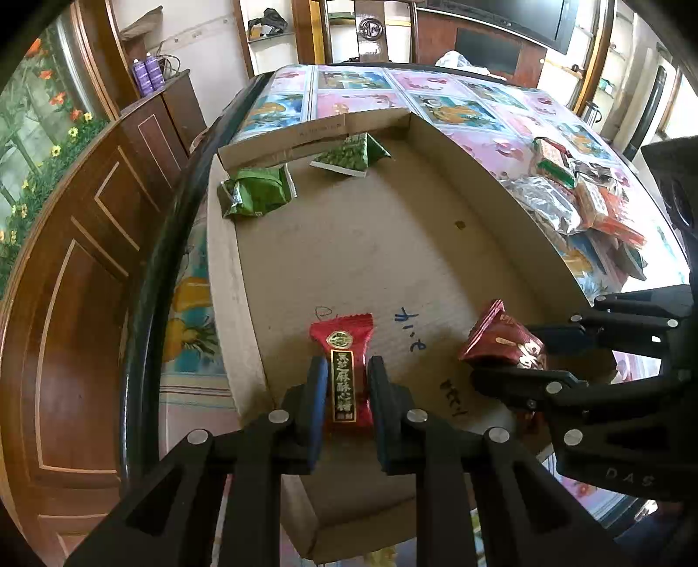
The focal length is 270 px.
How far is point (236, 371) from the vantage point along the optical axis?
4.64 inches

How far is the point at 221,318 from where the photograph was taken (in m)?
0.128

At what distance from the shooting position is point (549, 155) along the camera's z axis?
221mm

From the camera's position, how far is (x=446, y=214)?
7.83 inches

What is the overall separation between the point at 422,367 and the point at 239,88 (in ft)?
5.507

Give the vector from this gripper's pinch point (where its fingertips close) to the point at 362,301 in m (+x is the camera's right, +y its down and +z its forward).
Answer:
(0.009, -0.030, 0.033)

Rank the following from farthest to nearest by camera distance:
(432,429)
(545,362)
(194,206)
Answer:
(194,206) → (545,362) → (432,429)

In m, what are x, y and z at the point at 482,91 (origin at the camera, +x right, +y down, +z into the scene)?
(0.278, -0.416, 0.383)

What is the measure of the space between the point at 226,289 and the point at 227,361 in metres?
0.049

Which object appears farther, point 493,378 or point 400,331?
point 400,331

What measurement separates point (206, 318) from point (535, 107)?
2.288 ft

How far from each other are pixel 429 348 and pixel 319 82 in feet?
1.555

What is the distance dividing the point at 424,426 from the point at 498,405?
89 mm

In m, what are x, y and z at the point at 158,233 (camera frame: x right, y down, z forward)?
(-0.179, -0.056, 0.203)

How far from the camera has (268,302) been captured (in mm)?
167

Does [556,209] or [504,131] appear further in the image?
[504,131]

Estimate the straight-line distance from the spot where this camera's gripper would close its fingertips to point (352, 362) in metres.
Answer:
0.008

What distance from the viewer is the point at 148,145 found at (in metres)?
0.839

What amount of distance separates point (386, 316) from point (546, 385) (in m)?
0.098

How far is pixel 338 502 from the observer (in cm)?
11.1

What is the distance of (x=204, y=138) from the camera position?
11.84 inches

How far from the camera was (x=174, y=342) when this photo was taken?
0.511 feet

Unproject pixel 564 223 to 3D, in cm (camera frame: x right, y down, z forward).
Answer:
(19.1, -6.2, 17.3)

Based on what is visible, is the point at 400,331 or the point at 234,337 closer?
the point at 234,337

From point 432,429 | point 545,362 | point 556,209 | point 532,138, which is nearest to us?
point 432,429

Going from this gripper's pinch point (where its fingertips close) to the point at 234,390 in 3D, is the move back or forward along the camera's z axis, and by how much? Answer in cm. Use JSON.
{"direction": "back", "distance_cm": 2.2}

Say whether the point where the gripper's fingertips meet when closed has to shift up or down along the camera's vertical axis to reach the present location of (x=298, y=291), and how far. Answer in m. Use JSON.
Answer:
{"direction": "up", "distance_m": 0.036}
